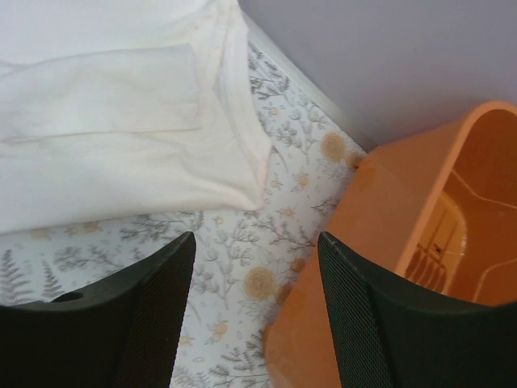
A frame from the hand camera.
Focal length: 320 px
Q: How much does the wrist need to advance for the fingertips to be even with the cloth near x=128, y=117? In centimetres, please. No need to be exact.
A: about 19 centimetres
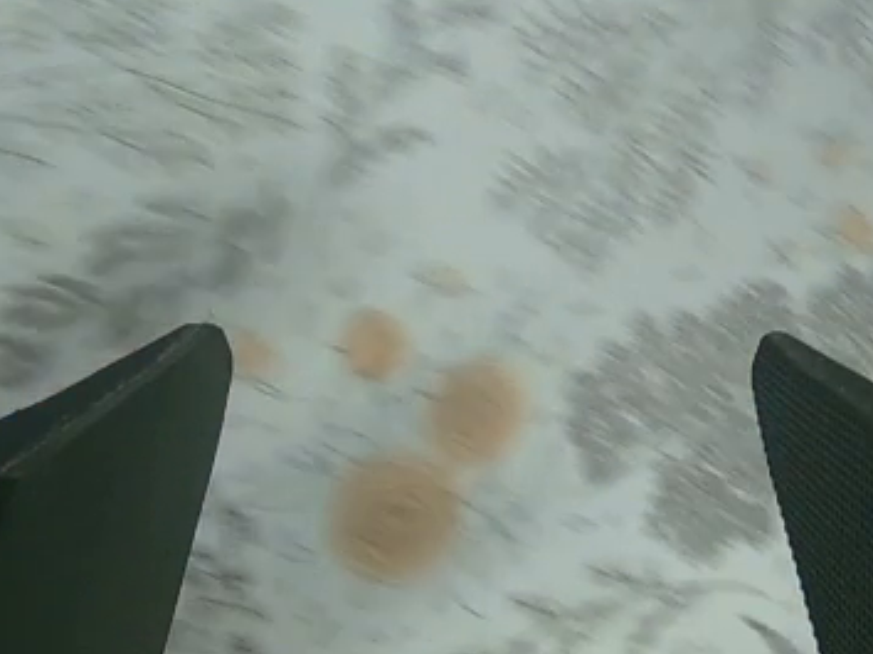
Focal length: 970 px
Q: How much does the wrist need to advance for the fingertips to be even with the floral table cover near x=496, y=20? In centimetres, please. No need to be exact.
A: about 16 centimetres
